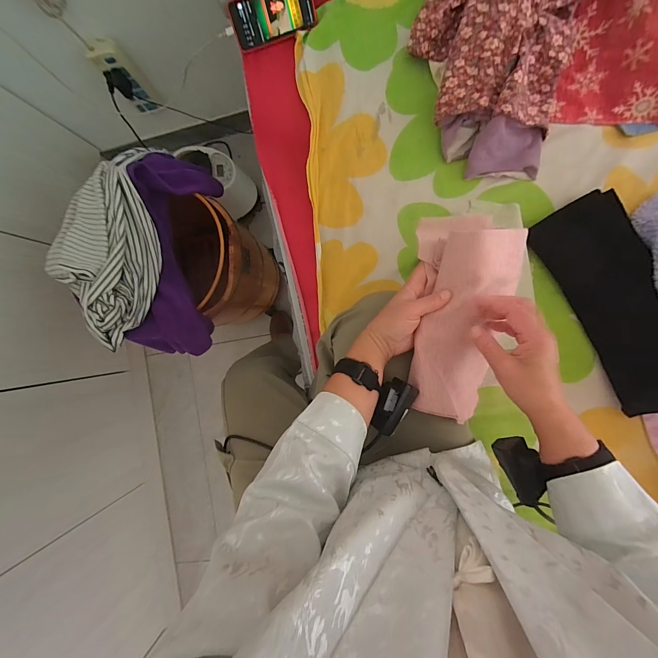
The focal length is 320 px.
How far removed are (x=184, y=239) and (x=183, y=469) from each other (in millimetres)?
816

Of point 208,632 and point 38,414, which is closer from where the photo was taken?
point 208,632

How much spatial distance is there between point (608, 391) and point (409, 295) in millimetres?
410

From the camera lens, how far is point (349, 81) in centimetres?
58.1

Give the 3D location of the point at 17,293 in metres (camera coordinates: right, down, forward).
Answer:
(-0.781, -0.089, 0.801)

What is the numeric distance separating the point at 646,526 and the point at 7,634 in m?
1.24

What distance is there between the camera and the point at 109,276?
1.934 feet

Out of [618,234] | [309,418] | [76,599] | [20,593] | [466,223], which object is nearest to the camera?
[309,418]

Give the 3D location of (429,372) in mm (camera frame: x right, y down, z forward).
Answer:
(126, 55, 401)

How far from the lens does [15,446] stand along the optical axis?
783mm

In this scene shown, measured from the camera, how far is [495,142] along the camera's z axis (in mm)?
520

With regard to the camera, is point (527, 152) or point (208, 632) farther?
point (527, 152)

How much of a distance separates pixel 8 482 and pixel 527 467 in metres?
1.11

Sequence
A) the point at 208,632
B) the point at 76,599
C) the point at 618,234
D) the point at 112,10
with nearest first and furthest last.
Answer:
the point at 208,632 < the point at 618,234 < the point at 112,10 < the point at 76,599

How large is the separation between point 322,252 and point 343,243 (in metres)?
0.04

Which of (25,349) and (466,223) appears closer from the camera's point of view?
(466,223)

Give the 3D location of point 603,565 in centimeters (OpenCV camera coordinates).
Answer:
(19.3, 16.6, 22.4)

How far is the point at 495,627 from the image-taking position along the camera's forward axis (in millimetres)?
193

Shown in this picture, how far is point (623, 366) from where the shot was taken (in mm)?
518

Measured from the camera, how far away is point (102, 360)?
1.00 m

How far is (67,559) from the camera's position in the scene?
891mm

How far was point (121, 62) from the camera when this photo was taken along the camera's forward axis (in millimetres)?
771

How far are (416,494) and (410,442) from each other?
164 mm
